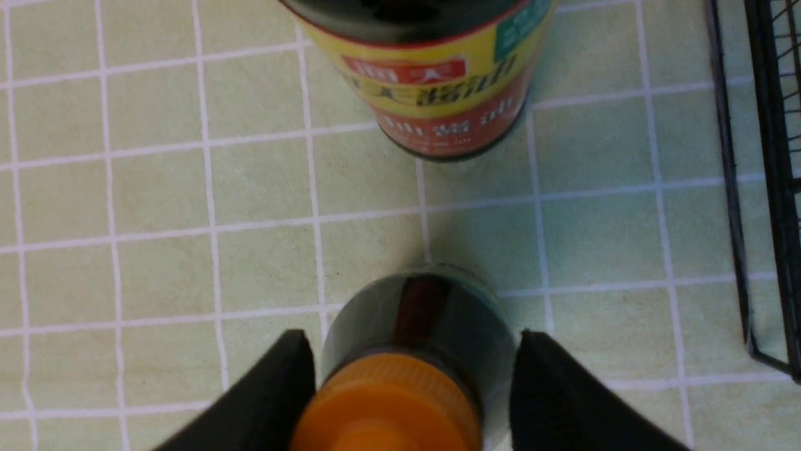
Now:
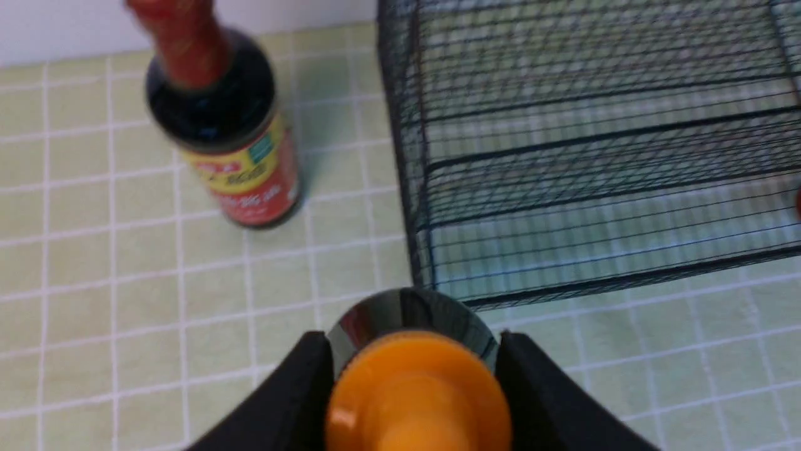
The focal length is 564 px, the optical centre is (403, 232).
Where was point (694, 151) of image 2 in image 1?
out of view
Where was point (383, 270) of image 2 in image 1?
[675, 246]
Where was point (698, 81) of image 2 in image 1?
out of view
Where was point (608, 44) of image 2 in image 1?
out of view
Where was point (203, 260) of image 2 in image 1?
[350, 206]
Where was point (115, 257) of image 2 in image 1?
[213, 193]
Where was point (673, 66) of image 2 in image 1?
out of view
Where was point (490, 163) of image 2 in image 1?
out of view
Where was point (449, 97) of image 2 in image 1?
out of view
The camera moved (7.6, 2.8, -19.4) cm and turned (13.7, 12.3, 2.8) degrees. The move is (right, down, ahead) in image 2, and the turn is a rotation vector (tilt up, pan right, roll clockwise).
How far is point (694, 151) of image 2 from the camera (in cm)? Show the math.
Same point in image 1: out of view, so can't triangulate
Depth ~ 47.2 cm
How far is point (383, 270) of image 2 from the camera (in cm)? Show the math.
Same point in image 1: (675, 246)
Lens distortion: small
With the camera's turn undone = (675, 246) rotated by (-13.7, -12.3, -2.8) degrees = (547, 368)
Shift in x = 547 - 383 = 164 px
Pixels from centre = 547 - 403 = 144 px
Depth = (focal length * move right - pixels from centre * move ahead) / shift = (564 * 7.6 - 144 * (-19.4)) / 164 = (4286.4 - (-2793.6)) / 164 = 7080 / 164 = 43.2 cm
